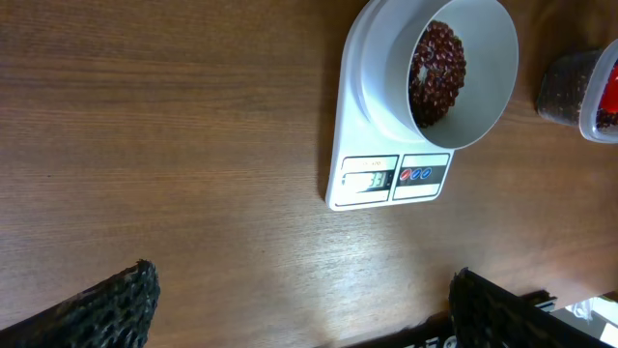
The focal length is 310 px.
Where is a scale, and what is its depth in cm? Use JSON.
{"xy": [389, 164], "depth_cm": 32.9}
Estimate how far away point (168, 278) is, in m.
0.291
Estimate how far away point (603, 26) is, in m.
0.433
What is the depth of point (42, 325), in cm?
6.0
